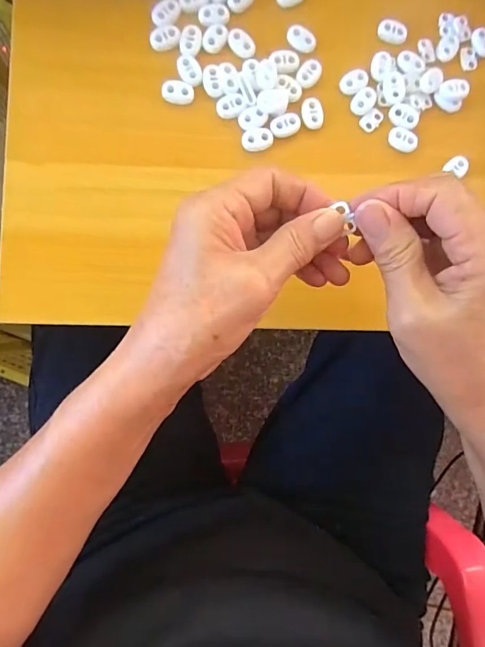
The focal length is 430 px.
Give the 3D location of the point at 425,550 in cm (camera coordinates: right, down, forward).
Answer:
(18.1, 22.4, 42.7)

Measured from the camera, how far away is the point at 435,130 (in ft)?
1.103

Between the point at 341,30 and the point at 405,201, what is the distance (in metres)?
0.196

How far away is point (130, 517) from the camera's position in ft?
1.320

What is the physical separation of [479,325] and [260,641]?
0.212 meters

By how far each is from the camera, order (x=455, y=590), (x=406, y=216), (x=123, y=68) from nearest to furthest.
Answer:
(x=406, y=216) < (x=123, y=68) < (x=455, y=590)

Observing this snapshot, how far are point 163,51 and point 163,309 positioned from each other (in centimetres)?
21.7

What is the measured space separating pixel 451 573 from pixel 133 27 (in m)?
0.511

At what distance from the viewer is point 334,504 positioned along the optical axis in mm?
397

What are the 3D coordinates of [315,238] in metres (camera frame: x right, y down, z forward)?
(0.037, -0.044, 0.223)

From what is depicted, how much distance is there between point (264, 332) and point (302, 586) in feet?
1.845

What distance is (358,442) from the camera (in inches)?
16.44

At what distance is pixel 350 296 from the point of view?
0.826ft

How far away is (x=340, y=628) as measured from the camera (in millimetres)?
273

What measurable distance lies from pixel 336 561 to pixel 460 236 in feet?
0.918

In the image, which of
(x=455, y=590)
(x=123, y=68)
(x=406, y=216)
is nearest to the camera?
(x=406, y=216)

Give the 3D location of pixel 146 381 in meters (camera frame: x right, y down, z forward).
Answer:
(-0.046, 0.028, 0.205)

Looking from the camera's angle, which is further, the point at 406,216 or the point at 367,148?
the point at 367,148

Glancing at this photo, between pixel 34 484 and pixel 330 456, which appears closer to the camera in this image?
pixel 34 484

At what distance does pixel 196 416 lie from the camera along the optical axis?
0.469 meters

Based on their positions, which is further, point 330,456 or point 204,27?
point 330,456

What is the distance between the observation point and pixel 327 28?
12.69 inches

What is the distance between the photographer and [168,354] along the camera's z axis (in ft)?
0.662
